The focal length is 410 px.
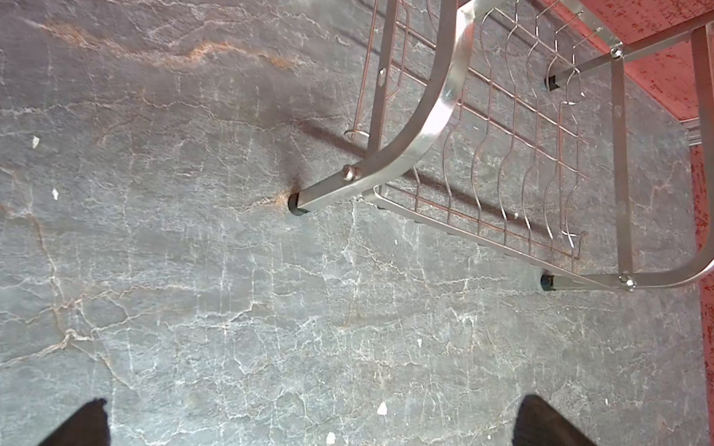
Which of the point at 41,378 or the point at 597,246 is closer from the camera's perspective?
the point at 41,378

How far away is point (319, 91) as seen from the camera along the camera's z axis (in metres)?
0.32

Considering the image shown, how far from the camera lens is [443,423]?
369mm

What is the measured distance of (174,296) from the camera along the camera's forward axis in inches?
9.68

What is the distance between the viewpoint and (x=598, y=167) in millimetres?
578

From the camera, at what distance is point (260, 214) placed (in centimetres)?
28.4

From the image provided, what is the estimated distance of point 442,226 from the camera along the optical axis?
38.4 centimetres

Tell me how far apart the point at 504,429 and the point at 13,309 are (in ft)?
1.31

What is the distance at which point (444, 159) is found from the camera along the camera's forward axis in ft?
1.29

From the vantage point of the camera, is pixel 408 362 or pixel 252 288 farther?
pixel 408 362

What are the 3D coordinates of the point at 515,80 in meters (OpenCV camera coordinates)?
(0.180, -0.157, 0.488)

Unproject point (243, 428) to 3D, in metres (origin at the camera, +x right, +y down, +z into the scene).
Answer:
(-0.074, 0.121, 0.266)

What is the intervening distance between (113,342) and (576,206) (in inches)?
20.21

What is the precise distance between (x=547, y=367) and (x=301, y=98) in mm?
360

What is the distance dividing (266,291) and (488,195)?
0.843 feet

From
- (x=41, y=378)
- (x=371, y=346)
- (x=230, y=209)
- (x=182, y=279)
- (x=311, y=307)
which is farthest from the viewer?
(x=371, y=346)

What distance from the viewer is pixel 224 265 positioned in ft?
0.87

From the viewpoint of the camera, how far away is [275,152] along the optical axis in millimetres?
296

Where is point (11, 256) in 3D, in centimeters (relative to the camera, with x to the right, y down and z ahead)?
(-18.1, 1.7, 19.8)

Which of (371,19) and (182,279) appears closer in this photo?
(182,279)

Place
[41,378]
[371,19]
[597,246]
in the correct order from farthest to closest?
[597,246] → [371,19] → [41,378]

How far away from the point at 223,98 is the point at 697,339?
0.76m

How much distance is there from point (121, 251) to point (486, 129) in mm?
365
